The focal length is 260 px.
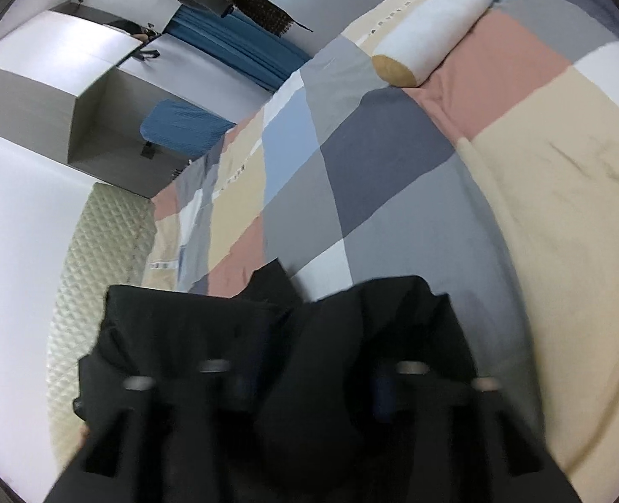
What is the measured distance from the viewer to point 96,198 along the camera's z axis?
3.203ft

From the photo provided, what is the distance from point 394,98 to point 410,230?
19.2cm

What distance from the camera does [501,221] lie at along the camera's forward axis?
0.516 feet

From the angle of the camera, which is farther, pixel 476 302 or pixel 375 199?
pixel 375 199

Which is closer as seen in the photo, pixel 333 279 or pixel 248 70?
pixel 333 279

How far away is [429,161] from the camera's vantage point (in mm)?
231

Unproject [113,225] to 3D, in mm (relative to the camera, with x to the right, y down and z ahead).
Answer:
(-958, -126, 1002)

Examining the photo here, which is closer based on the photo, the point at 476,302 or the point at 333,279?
the point at 476,302

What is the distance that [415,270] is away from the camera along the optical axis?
0.21 m

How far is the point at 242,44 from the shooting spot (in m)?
1.40

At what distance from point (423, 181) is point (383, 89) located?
176 mm

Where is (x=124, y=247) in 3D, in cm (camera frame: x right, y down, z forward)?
(-88.3, -1.8, 101.3)

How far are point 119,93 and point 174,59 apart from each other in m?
0.43

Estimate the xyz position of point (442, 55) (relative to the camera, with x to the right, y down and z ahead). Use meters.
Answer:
(0.170, -0.250, 0.228)

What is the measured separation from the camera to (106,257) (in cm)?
93.4

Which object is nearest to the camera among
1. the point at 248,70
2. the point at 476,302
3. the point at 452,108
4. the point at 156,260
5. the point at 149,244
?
the point at 476,302

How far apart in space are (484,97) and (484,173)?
104 mm

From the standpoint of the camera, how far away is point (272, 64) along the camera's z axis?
1.60 m

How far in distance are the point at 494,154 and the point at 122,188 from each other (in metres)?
1.53

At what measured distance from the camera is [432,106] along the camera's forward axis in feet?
0.78

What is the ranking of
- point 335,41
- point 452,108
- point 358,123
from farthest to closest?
point 335,41, point 358,123, point 452,108

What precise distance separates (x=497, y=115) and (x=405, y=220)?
15.2 cm

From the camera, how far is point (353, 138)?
332 millimetres
